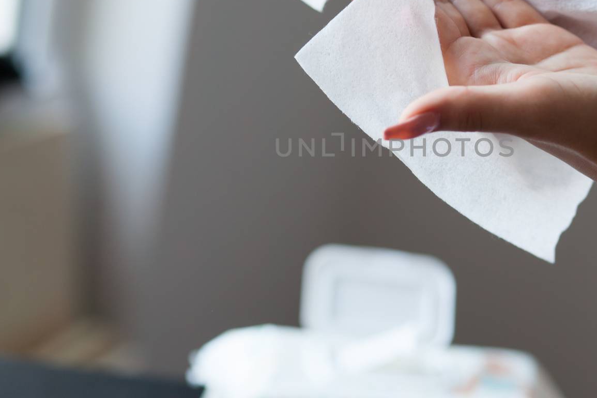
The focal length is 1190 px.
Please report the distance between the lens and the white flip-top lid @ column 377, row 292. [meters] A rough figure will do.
I'd say 0.87 m.
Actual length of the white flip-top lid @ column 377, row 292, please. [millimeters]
111 mm, roughly.
